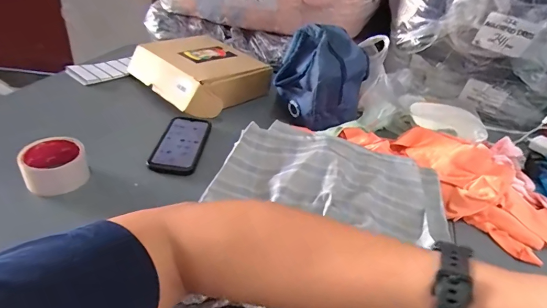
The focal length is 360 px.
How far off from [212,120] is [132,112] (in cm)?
18.8

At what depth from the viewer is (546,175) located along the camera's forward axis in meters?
0.693

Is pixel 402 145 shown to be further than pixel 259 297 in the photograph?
Yes

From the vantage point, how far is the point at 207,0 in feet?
3.408

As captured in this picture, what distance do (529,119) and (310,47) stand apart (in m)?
0.603

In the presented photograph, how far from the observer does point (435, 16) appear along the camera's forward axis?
2.677ft

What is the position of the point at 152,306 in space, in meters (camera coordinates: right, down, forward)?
(-0.083, 0.105, 0.245)

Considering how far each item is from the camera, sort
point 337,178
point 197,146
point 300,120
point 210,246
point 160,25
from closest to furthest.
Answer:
point 210,246, point 337,178, point 197,146, point 300,120, point 160,25

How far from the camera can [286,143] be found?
0.632 metres

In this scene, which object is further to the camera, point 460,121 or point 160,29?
point 160,29

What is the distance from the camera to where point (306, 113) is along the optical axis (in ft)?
2.422

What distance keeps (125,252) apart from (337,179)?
0.364 metres

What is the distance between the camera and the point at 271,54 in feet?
3.287

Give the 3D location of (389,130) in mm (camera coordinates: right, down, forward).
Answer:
(264, -55, 815)

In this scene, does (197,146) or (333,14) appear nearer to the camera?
(197,146)

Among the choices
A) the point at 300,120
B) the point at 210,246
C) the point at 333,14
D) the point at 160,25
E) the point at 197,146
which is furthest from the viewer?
the point at 160,25

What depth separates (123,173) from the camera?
0.651 metres

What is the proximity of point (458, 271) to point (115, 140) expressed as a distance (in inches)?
25.79

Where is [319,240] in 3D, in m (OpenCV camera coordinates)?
(0.030, 0.057, 0.236)

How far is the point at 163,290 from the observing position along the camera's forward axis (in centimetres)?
24.2

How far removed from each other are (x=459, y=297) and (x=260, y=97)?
730mm

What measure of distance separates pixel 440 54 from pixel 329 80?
1.195 ft

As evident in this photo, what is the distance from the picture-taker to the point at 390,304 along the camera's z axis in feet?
0.712
